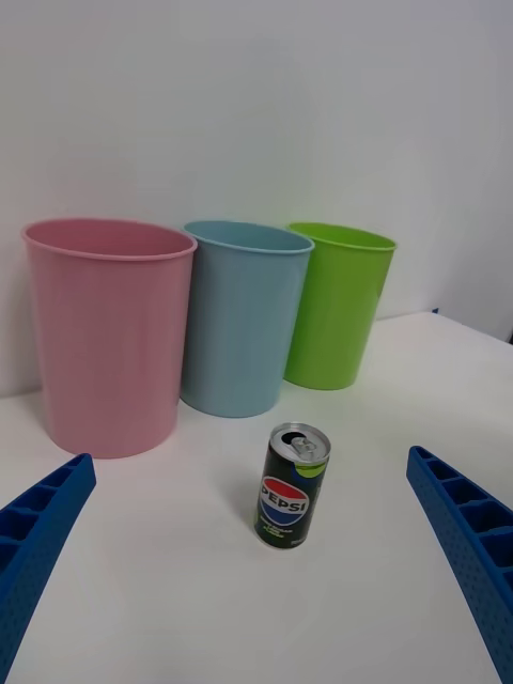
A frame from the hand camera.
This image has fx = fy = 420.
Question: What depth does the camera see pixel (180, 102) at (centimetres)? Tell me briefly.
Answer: Looks like 48.7 centimeters.

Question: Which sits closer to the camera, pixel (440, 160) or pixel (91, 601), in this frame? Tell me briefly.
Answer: Pixel (91, 601).

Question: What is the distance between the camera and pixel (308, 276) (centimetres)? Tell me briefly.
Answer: About 57.1 centimeters from the camera.

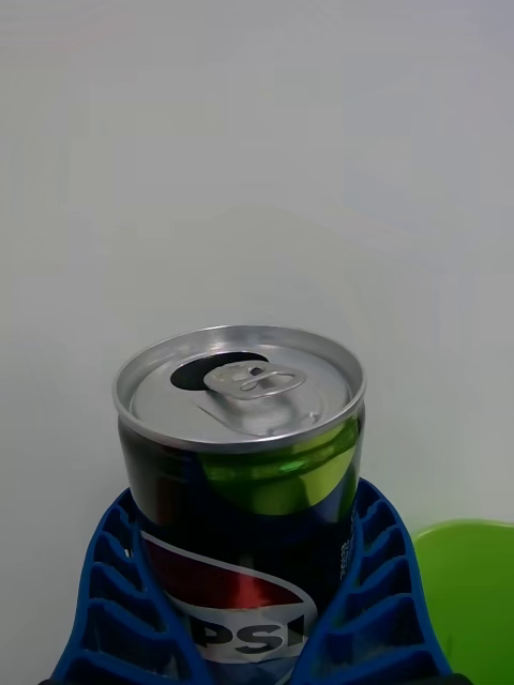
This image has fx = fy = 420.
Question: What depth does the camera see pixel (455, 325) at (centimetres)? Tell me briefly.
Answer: Looks like 26.9 centimeters.

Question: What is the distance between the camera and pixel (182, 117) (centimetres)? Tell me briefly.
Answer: About 21.5 centimeters from the camera.

